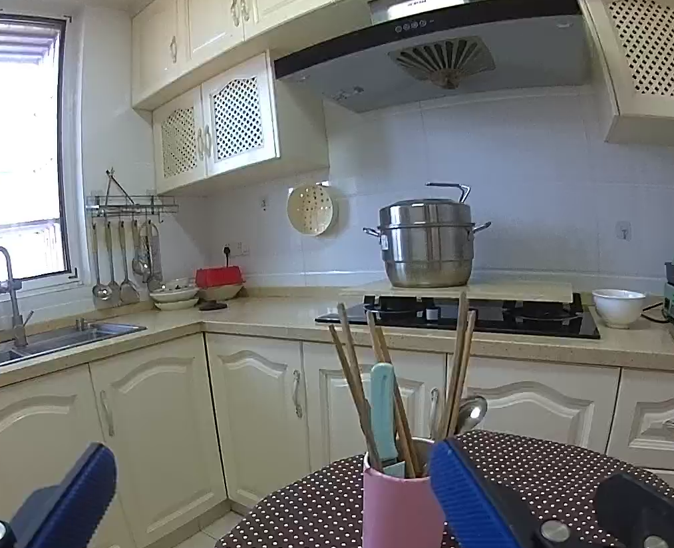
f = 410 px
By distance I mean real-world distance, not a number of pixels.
* **est. distance point (301, 162) to point (233, 17):** 629 millimetres
* **point (233, 17) camera range:** 1274 millimetres
* **point (480, 343) camera range:** 838 millimetres
* **est. distance point (450, 236) to point (562, 367):** 479 millimetres
